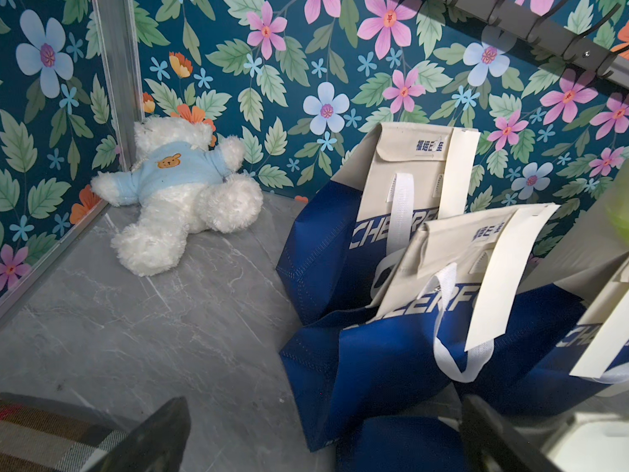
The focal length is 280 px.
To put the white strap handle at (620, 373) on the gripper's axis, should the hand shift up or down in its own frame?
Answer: The gripper should go down.
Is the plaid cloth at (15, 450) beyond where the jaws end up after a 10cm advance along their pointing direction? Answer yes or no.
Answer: No
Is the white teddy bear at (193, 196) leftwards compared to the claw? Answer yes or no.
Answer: Yes
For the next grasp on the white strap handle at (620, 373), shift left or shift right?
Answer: Looks like right.
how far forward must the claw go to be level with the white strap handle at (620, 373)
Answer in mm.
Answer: About 145mm.
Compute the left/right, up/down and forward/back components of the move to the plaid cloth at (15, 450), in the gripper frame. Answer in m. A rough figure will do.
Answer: Go 0.23m to the left, 0.13m down and 0.06m forward.
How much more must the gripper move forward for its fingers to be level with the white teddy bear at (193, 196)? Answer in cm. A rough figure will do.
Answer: 34cm from the fingertips.
